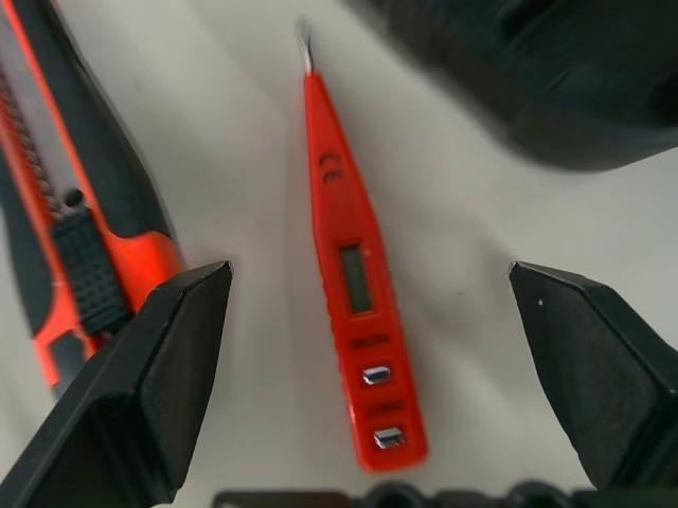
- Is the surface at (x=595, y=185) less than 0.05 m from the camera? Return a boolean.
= false
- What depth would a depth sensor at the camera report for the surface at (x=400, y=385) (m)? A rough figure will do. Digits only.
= 0.10
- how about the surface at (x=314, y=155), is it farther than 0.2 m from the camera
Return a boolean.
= false
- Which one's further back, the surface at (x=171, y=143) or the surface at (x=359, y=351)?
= surface at (x=171, y=143)
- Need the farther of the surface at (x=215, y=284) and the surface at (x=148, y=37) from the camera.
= surface at (x=148, y=37)
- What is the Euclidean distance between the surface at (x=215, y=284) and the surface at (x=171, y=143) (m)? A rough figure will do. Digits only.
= 0.05
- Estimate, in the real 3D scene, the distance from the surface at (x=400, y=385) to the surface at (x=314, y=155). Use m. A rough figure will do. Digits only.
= 0.06
